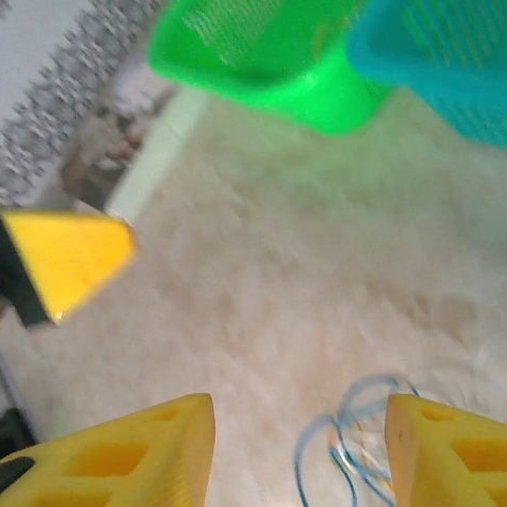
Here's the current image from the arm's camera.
To put the teal basket at 474,57 dead centre, is aiming the camera a bit more to the left the correct fix?
no
Which half of the photo would a careless crop have to discard to lose the part of the teal basket at 474,57, right or left?
right
